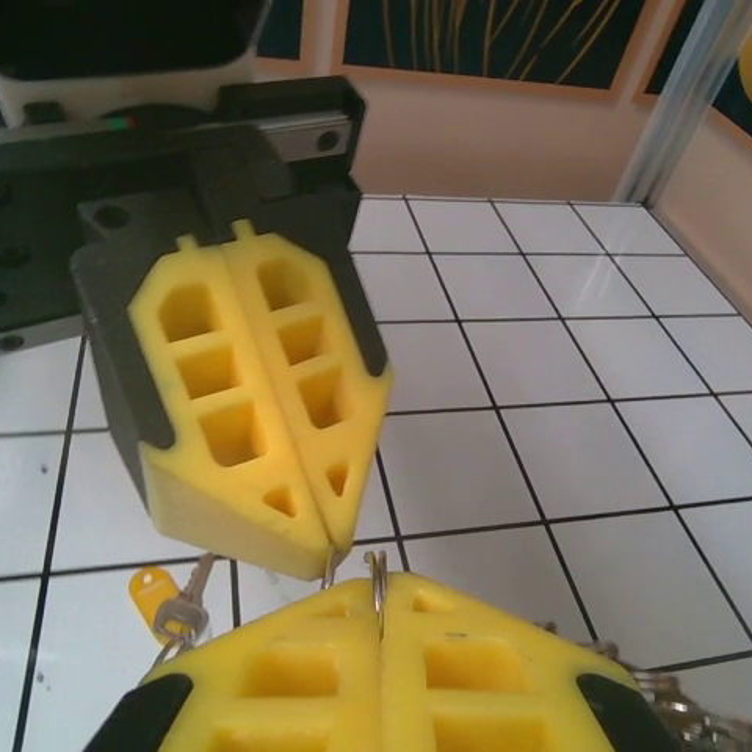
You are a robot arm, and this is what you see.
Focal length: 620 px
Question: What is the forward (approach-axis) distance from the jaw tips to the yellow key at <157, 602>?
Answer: The yellow key at <157, 602>: 17.5 centimeters.

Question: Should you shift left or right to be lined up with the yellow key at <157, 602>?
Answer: Left, that's it.

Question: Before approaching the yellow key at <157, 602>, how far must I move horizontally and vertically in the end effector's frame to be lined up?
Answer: Move the gripper 11.6 centimeters left and 18.0 centimeters down.

